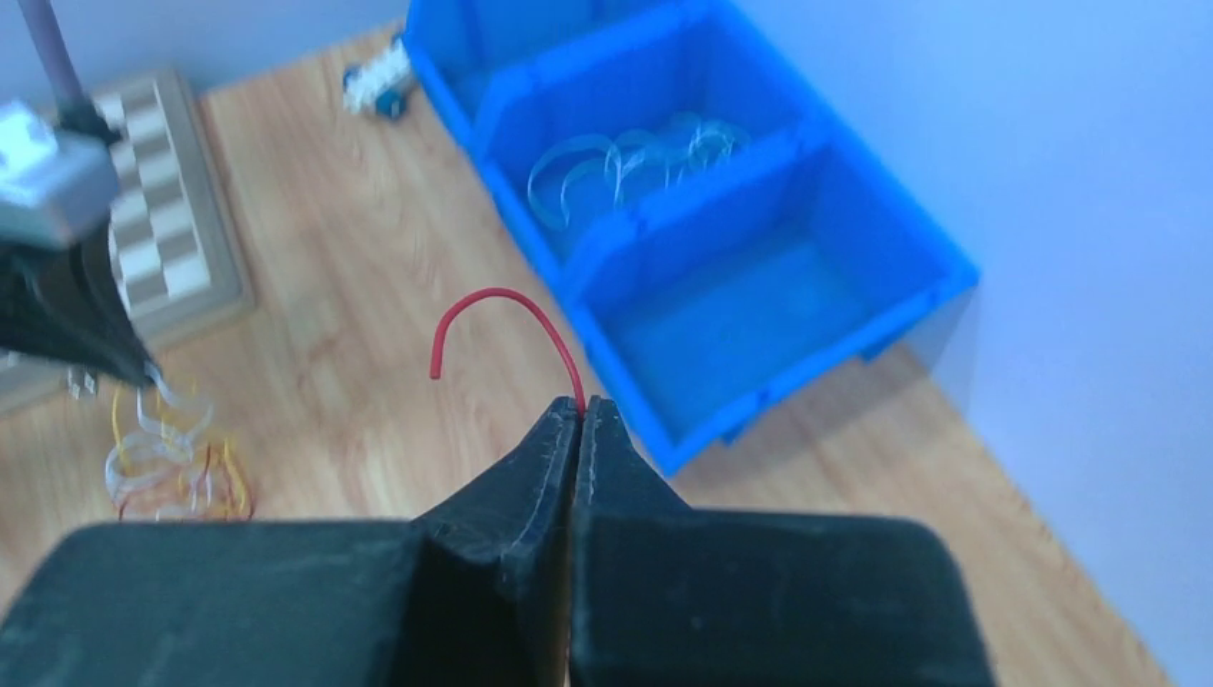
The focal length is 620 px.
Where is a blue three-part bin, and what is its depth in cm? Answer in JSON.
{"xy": [738, 256], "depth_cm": 53.1}
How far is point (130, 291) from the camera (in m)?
0.498
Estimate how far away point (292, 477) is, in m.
0.464
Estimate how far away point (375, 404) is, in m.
0.485
